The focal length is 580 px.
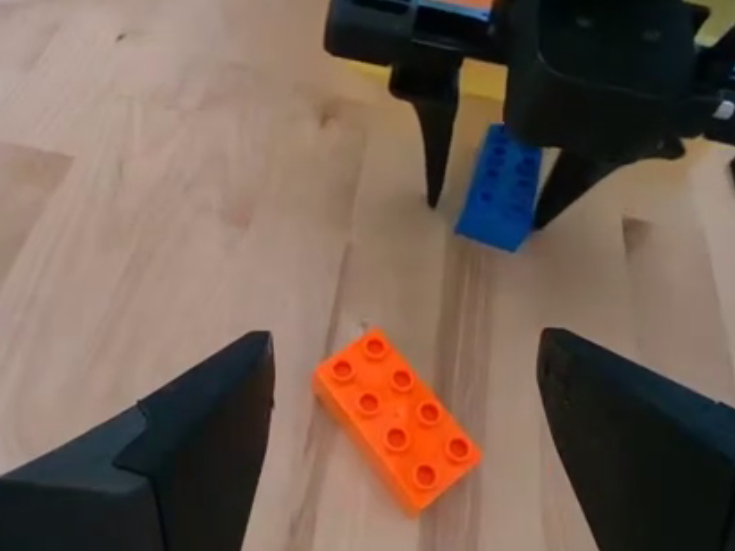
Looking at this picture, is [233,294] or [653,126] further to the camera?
[233,294]

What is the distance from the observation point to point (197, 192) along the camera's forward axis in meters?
0.277

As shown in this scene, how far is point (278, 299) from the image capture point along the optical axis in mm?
255

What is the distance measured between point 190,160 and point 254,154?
0.032 m

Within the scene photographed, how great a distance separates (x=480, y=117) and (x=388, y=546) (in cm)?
23.2

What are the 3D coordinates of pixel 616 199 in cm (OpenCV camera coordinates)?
(13.4, -4.1, 31.6)

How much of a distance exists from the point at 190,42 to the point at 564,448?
316 millimetres

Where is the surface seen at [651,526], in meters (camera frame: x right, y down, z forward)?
(0.036, 0.031, 0.074)

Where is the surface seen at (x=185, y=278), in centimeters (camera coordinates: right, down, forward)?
(-8.1, 0.1, 25.3)

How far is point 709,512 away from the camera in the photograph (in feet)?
0.208

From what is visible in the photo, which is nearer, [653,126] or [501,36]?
[653,126]

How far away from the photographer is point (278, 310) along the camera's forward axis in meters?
0.252

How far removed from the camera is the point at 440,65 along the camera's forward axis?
227mm

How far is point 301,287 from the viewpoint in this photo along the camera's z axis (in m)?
0.259

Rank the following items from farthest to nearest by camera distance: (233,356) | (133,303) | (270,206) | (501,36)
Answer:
(270,206) → (133,303) → (501,36) → (233,356)

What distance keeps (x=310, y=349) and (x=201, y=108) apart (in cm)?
15.0

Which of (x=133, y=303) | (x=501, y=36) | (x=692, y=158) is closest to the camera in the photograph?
(x=501, y=36)

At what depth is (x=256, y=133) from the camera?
30.2cm

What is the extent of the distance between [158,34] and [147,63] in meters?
0.025

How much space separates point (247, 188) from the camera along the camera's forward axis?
11.14 inches

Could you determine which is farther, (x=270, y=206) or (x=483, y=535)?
(x=270, y=206)

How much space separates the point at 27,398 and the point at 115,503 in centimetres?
19.8

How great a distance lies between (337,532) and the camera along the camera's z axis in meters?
0.210
